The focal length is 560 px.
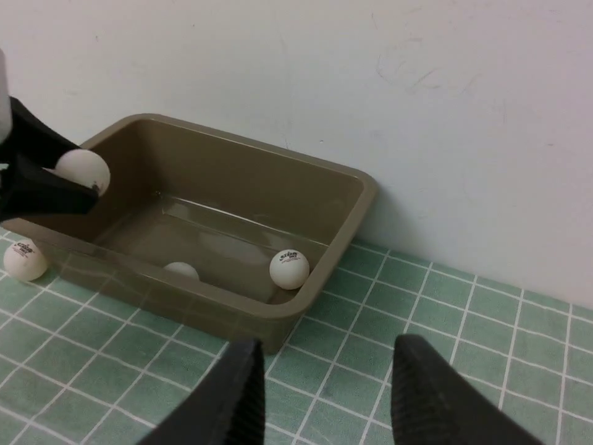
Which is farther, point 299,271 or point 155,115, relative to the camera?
point 155,115

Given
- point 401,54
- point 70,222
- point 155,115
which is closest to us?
point 401,54

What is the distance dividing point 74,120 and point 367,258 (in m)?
0.415

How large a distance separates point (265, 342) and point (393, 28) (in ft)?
0.964

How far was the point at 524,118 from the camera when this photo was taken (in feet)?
1.599

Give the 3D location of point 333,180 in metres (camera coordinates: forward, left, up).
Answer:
(0.587, -0.039, 0.044)

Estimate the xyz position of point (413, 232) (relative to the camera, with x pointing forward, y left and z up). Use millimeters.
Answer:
(604, -127, -11)

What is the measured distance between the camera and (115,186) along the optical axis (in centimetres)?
63.7

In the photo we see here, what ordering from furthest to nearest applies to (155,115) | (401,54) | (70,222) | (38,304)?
1. (155,115)
2. (70,222)
3. (38,304)
4. (401,54)

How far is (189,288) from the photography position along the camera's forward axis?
1.454 ft

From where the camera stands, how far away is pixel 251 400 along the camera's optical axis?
98 mm

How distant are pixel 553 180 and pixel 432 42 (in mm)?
167

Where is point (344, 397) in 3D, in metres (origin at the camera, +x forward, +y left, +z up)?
(0.470, -0.041, -0.148)

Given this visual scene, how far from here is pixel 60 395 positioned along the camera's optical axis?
46.0 cm

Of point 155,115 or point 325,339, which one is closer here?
point 325,339

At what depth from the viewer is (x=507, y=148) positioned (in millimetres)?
508

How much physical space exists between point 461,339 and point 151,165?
1.328ft

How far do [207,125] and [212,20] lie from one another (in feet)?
0.397

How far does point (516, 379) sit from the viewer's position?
1.611 ft

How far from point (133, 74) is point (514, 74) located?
16.13 inches

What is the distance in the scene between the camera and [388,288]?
57.6cm

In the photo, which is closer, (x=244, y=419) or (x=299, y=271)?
(x=244, y=419)

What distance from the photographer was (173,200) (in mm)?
678
